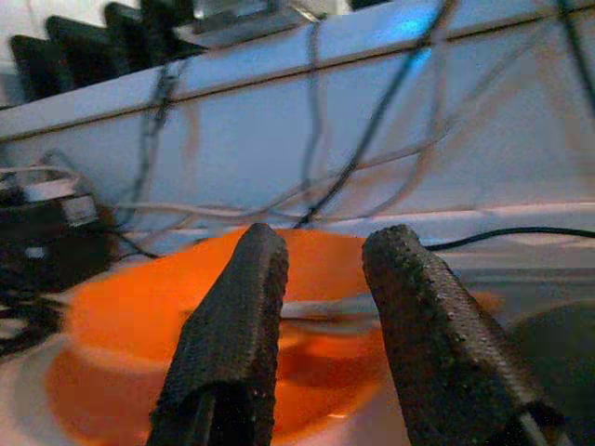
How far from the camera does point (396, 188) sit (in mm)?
397

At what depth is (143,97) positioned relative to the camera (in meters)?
0.44

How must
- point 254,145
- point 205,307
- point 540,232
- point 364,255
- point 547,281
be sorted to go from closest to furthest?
point 205,307
point 364,255
point 547,281
point 540,232
point 254,145

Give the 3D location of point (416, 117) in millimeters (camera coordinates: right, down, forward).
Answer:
(112, -97, 357)

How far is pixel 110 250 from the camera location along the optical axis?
519 millimetres

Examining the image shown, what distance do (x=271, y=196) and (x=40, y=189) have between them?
29.7 cm

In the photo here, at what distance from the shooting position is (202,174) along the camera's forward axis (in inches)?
18.28

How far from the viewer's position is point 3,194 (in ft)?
1.55

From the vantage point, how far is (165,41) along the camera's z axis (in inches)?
19.67

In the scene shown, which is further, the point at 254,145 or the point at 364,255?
the point at 254,145

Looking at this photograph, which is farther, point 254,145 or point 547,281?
point 254,145

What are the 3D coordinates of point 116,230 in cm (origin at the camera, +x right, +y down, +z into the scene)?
(-25.3, 1.5, 52.3)

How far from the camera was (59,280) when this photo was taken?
0.46 metres

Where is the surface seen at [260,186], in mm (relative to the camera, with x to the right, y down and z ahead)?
(-43, -39, 440)

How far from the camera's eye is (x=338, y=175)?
1.307ft

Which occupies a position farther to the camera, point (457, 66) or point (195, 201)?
point (195, 201)

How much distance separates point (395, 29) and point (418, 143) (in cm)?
10.6

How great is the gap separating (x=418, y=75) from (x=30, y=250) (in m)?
0.48

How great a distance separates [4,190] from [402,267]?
0.57 metres

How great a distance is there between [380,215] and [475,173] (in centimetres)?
10.3

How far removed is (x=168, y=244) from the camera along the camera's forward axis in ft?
1.66

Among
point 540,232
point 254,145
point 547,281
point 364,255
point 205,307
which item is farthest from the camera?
point 254,145

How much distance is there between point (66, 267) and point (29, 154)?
221 millimetres
